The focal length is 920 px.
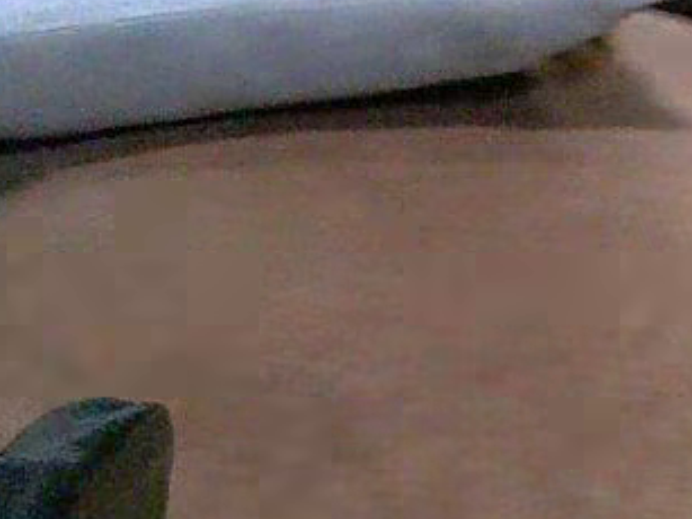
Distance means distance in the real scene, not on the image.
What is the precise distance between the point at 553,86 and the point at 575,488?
0.252m

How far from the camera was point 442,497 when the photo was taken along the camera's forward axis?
309 mm

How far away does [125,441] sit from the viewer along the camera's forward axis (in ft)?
0.283

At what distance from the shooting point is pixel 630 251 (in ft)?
1.262

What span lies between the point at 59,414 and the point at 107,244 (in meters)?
0.317

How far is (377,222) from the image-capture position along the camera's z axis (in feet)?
1.307

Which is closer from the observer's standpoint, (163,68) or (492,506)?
(492,506)

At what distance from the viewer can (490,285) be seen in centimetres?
37.0

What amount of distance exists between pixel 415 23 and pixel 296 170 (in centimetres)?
8.2

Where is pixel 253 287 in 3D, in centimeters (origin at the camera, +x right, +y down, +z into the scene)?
(-3.7, 1.2, 37.5)

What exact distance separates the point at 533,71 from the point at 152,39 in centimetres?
21.0

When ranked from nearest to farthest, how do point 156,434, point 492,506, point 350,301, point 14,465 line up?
point 14,465 → point 156,434 → point 492,506 → point 350,301

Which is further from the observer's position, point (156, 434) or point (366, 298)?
point (366, 298)

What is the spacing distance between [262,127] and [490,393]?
0.605ft

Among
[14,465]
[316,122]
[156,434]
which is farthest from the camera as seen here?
[316,122]

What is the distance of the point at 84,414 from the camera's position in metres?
0.091

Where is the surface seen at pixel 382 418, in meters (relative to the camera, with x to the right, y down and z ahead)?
(0.013, 0.058, 0.330)

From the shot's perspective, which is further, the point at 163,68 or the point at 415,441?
the point at 163,68

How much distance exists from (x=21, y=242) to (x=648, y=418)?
0.269 metres

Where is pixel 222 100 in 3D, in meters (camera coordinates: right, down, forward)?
(-0.057, -0.072, 0.440)

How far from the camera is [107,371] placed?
357 millimetres

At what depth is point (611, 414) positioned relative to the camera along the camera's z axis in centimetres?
32.5

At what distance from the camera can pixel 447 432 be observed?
12.77 inches
